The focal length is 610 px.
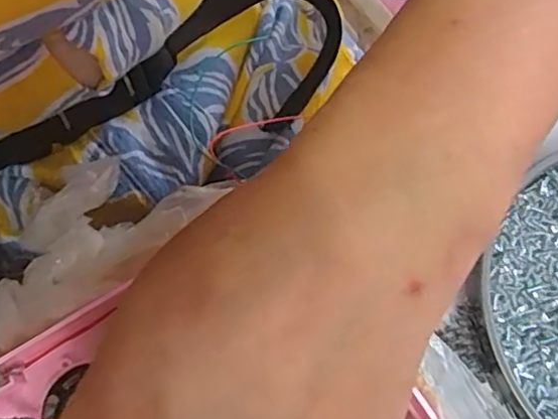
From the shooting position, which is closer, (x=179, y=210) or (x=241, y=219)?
(x=241, y=219)

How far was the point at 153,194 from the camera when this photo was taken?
0.311 m

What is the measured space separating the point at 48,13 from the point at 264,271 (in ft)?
0.383

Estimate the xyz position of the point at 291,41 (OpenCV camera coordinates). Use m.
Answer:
(0.008, -0.104, 0.371)

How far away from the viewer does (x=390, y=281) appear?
0.144 metres

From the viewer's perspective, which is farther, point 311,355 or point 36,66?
point 36,66

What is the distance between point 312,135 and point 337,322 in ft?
0.151

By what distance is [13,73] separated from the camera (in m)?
0.239

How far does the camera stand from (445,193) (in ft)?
0.483

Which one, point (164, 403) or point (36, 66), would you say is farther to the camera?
point (36, 66)

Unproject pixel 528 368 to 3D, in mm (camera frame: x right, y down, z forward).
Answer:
(94, 59, 234)

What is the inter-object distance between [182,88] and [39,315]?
0.487 ft

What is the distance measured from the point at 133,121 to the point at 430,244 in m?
0.204

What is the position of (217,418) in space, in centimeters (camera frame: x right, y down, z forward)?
(-1.3, 4.3, 13.3)

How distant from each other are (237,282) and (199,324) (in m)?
0.012

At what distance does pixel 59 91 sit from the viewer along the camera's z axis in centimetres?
25.2

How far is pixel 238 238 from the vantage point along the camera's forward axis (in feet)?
0.468

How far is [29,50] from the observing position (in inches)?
9.25

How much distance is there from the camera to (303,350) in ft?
0.455

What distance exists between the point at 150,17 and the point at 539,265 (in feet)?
0.629

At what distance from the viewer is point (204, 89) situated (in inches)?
12.78
